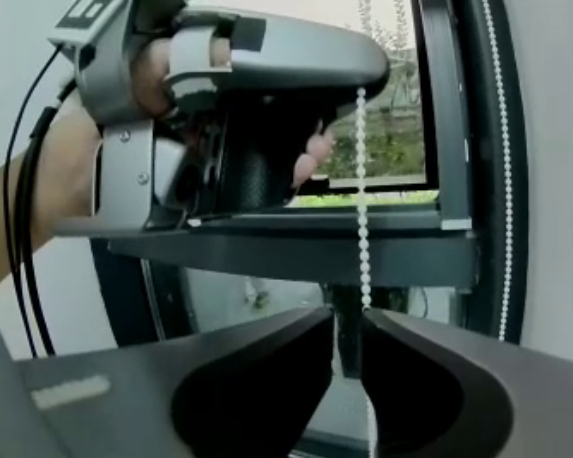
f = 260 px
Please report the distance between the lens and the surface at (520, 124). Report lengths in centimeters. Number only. 15.5
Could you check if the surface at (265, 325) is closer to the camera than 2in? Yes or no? no
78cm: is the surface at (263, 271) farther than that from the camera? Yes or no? no
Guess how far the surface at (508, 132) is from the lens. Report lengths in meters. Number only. 0.162
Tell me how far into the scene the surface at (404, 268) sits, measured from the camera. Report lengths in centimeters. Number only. 28.4
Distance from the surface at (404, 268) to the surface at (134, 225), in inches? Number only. 10.6
